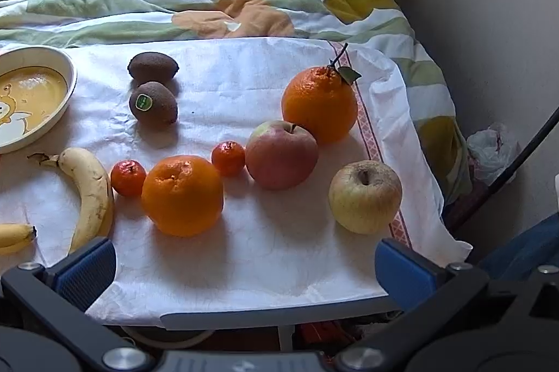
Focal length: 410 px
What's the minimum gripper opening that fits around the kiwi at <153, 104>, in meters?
Approx. 0.050 m.

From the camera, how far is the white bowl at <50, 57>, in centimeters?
Approx. 53.5 cm.

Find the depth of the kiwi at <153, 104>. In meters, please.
Approx. 0.461 m.

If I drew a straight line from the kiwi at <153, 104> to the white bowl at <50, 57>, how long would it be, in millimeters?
Approx. 207 mm.

